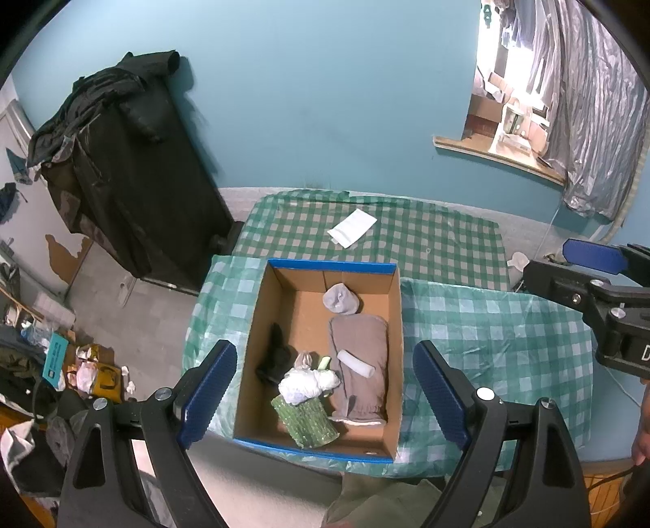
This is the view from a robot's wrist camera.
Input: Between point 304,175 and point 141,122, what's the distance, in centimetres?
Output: 73.7 cm.
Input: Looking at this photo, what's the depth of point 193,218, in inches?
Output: 41.3 in.
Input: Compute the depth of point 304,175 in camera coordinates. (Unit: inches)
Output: 41.2 in.
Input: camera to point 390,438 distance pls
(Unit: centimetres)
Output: 30.6 cm.
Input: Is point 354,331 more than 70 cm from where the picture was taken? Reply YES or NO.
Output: NO.
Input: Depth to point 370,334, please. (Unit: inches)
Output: 17.0 in.
